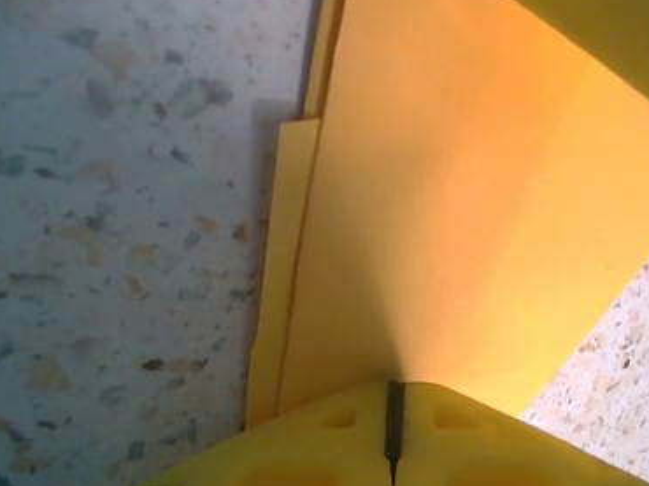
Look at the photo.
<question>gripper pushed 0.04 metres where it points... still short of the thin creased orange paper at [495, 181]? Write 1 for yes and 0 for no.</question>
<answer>0</answer>
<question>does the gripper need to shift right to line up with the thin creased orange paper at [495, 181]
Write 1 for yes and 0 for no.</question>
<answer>1</answer>
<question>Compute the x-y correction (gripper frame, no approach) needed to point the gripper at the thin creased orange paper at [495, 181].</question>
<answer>0.014 metres to the right / 0.029 metres up</answer>
